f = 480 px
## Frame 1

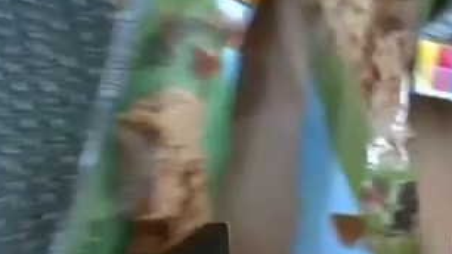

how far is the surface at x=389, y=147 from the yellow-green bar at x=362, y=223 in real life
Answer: ~18 millimeters
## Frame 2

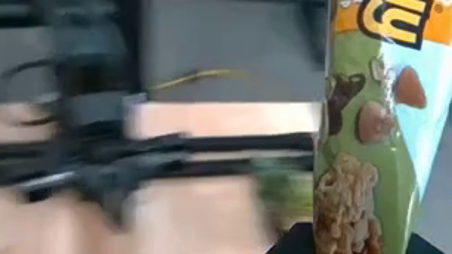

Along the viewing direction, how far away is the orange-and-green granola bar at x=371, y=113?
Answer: ~87 millimeters
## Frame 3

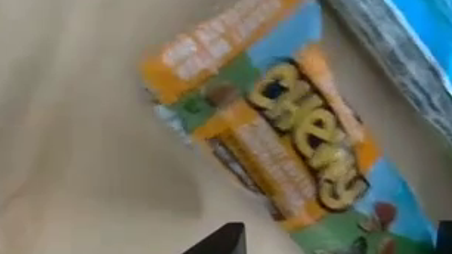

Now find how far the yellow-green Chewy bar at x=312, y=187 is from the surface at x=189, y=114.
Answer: ~31 millimeters
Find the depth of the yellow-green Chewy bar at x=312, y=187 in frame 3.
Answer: ~103 millimeters
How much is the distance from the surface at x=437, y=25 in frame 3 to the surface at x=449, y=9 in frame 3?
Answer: ~4 millimeters
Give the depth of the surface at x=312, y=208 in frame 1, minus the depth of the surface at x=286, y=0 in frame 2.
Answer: -3121 millimeters
